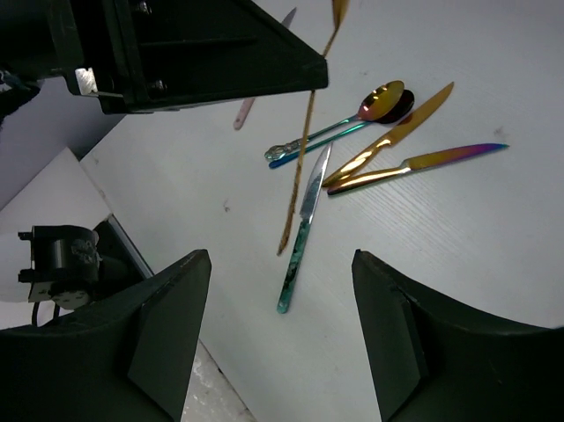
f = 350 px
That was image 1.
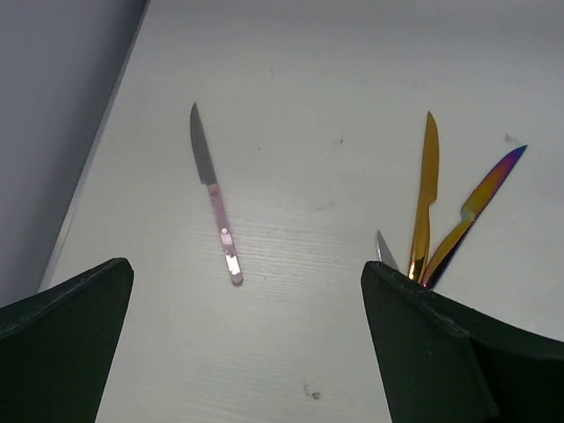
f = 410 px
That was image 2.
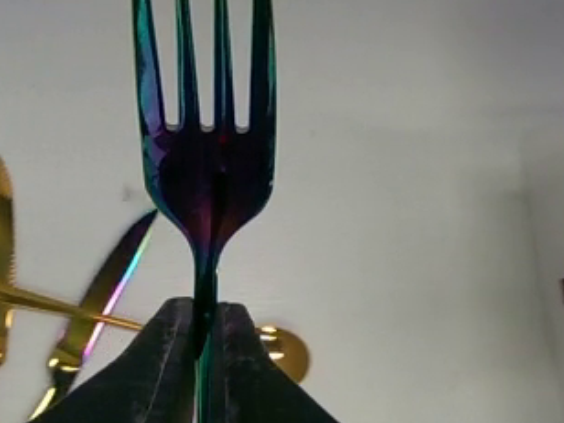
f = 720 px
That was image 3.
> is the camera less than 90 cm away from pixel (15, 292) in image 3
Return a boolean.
True
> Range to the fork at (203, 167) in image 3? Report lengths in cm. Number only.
13.4
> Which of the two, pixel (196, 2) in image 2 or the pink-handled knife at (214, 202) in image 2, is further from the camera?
pixel (196, 2) in image 2
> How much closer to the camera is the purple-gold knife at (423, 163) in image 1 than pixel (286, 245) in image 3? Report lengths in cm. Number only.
7.2
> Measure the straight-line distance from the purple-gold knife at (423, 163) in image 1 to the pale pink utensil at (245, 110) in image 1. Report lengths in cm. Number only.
26.7
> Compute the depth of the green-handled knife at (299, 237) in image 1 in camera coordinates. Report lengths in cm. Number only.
43.6
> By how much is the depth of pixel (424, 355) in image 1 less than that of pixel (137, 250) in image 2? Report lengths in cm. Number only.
35.2
